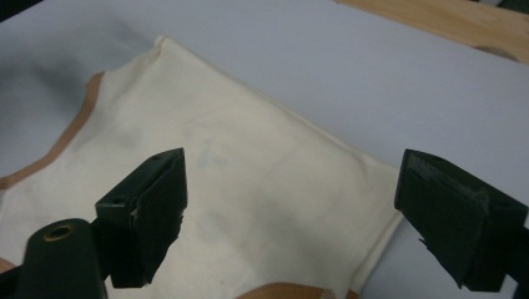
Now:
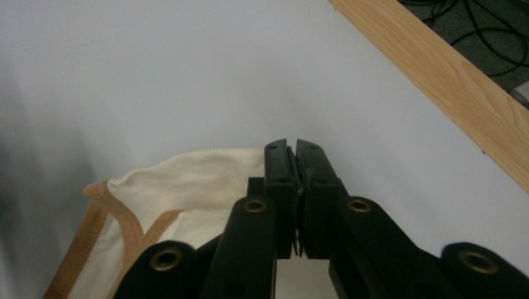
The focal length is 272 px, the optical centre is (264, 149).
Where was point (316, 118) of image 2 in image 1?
[213, 23]
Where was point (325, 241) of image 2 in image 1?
on the gripper
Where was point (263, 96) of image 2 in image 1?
[174, 25]
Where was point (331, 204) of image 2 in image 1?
on the gripper
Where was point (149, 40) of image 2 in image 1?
[91, 24]
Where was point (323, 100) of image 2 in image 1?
[217, 13]
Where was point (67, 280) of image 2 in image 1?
[53, 153]
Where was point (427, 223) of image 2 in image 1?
[299, 47]
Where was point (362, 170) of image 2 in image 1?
[248, 37]
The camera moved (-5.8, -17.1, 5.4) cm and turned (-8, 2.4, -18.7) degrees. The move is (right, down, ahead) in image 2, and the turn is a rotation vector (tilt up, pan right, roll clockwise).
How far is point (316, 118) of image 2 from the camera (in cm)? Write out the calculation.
In image 1: (213, 23)
Lens distortion: small
Corrected for the turn = (213, 23) rotated by (8, -2.4, 18.7) degrees = (250, -40)
Disparity in y = -40 - 118 = -158 px
Pixels from centre = -40 - 149 = -189 px
Depth = (focal length * move down - pixels from centre * move ahead) / disparity = (272 * (-17.1) - (-189) * 5.4) / (-158) = (-4651.2 - (-1020.6)) / (-158) = -3630.6 / (-158) = 23.0 cm
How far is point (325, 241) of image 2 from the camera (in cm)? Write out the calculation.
In image 1: it moves with the camera, so can't triangulate
Depth ~ 8.0 cm
